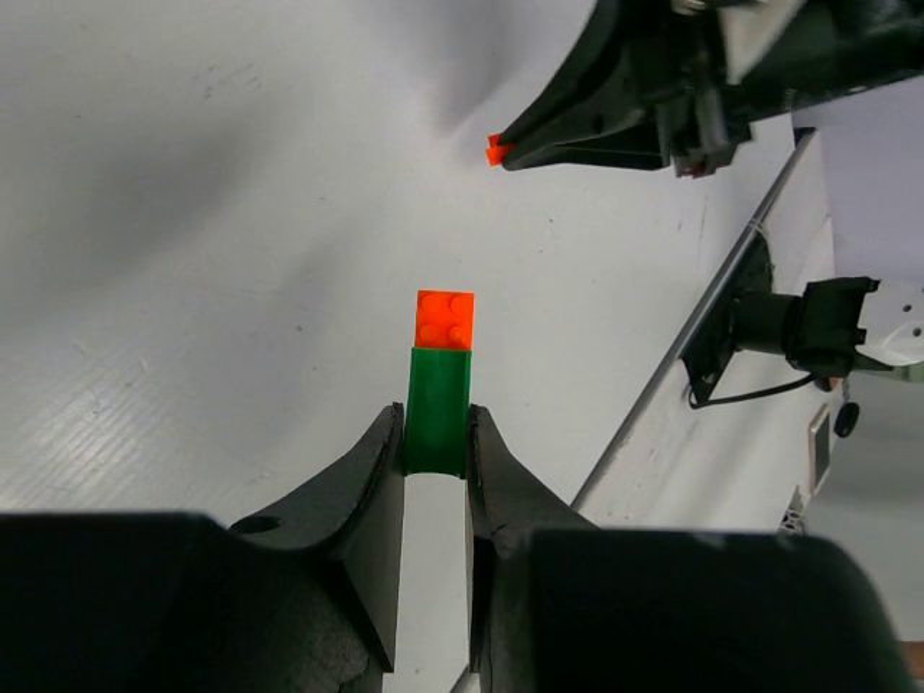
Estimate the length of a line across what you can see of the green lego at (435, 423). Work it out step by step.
Actual size ≈ 3.2 cm
Opposite edges: (433, 472), (440, 350)
Size in pixels = sqrt((440 - 433)^2 + (472 - 350)^2) = 122 px
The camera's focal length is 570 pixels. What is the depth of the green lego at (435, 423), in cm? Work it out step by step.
Depth = focal length * actual size / size in pixels = 570 * 3.2 / 122 = 15.0 cm
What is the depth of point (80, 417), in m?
0.221
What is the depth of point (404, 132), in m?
0.301
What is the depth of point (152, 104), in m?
0.221
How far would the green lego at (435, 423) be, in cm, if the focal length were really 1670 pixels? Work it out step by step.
Depth = focal length * actual size / size in pixels = 1670 * 3.2 / 122 = 43.8 cm
